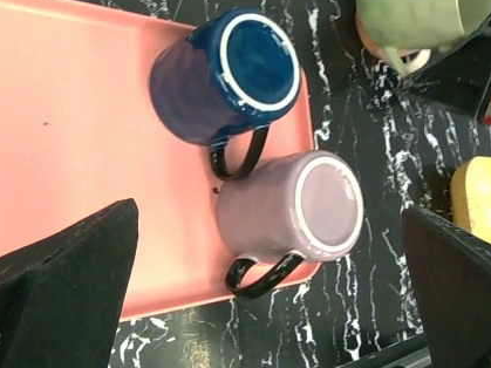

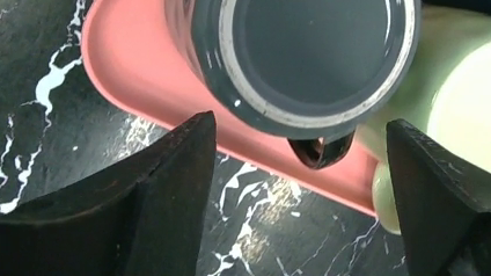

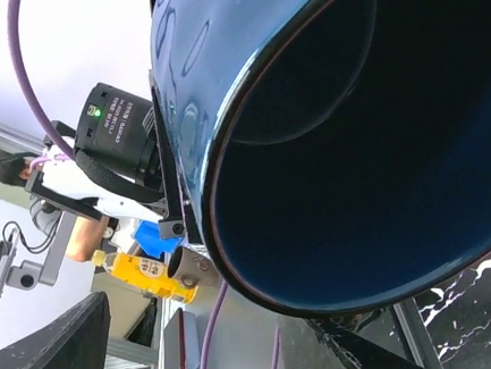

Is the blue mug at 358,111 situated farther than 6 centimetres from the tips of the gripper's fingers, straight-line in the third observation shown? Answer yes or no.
Yes

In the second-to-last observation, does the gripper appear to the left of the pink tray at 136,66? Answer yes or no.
No

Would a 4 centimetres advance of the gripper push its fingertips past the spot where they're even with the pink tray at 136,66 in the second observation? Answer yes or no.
No

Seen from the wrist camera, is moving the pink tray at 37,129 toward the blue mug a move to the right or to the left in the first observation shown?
Right

